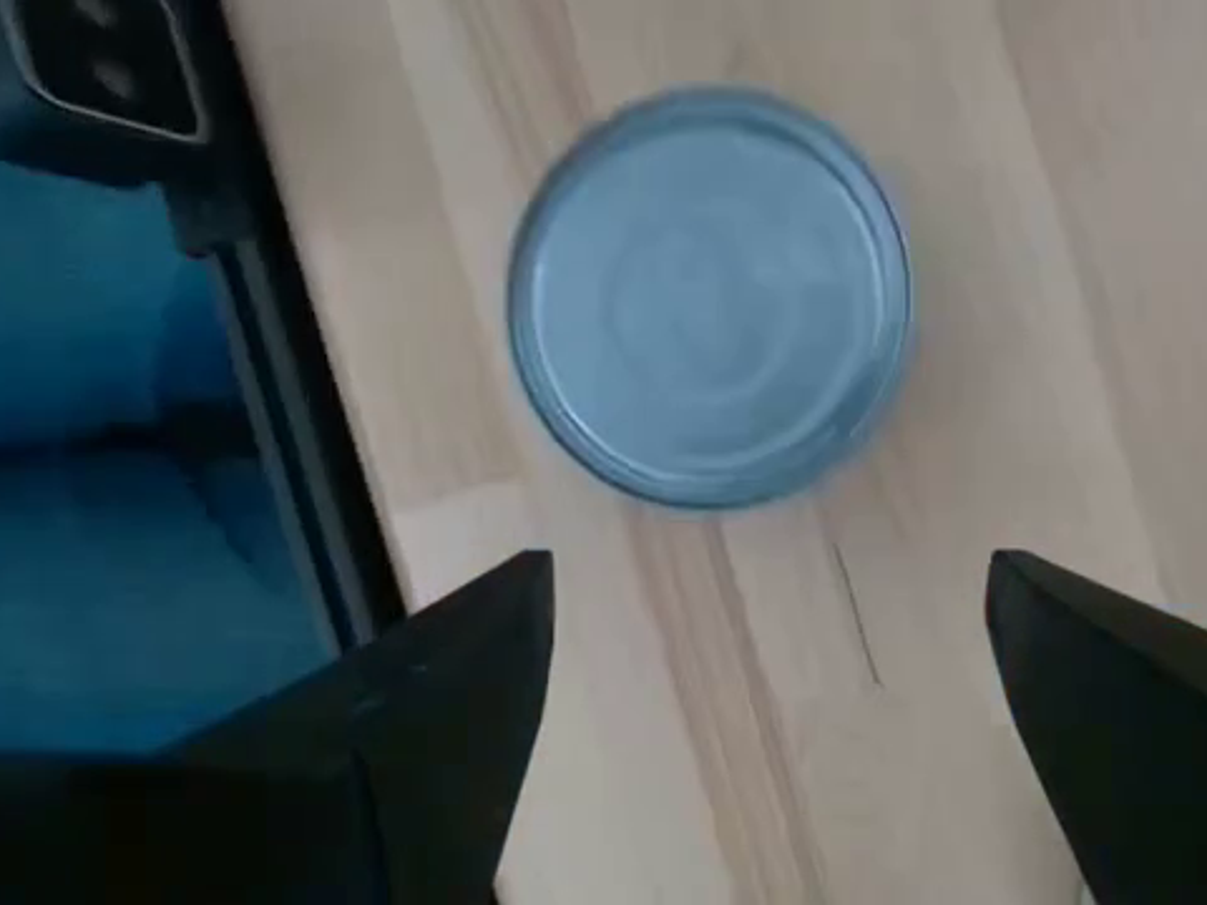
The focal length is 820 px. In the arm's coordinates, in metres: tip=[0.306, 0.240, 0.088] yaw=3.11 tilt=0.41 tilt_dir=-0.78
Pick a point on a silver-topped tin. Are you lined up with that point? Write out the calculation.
Silver-topped tin: at (710, 297)
Where the gripper would land: (870, 494)
Gap right in the image ~ -0.031 m
Gap up in the image ~ 0.046 m
Image right, in the arm's axes = (cos(yaw), sin(yaw)) = (cos(3.11), sin(3.11)) = (-1.000, 0.032)
Image up, in the arm's axes = (-sin(yaw), cos(yaw)) = (-0.032, -1.000)
Move = gap right * image right + gap up * image up = -0.031 * (-1.000, 0.032) + 0.046 * (-0.032, -1.000) = (0.030, -0.047) m
New position = tip + move = (0.306, 0.240) + (0.030, -0.047) = (0.336, 0.193) m
Distance to move = sqrt(0.030**2 + (-0.047)**2) = 0.056 m
Lined up (within 0.02 m)? 0.056 >= 0.02, so no
